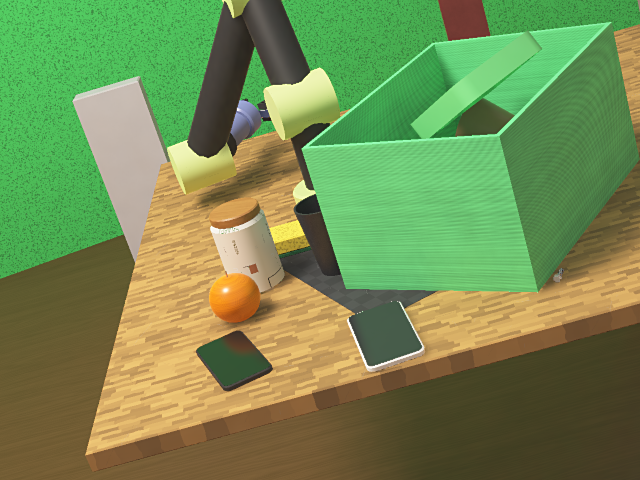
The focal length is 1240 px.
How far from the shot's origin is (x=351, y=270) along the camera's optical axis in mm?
1742

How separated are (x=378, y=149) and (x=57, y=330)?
252.0 centimetres

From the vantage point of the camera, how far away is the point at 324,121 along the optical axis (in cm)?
201.8

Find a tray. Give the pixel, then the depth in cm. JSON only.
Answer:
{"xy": [476, 85], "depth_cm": 167.6}

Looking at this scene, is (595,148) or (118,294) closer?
(595,148)

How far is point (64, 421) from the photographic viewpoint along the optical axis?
335.0 centimetres

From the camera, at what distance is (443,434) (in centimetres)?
276.3

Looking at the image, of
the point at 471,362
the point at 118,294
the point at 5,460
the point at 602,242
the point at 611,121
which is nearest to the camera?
the point at 471,362

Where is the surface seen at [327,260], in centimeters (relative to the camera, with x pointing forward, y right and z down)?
(180.4, 1.1, 3.0)

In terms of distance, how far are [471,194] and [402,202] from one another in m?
0.11

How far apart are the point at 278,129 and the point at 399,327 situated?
55.9cm

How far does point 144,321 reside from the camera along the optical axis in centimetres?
186.8

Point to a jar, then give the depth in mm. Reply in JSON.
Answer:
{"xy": [246, 242], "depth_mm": 1795}

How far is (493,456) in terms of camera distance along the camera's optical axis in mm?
2632

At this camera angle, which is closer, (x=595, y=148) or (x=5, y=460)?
(x=595, y=148)

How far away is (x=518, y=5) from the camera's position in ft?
15.11

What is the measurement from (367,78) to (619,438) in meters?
2.29

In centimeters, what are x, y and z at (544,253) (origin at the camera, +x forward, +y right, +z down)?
(160.6, 29.2, 1.8)

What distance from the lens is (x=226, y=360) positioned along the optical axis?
5.427ft
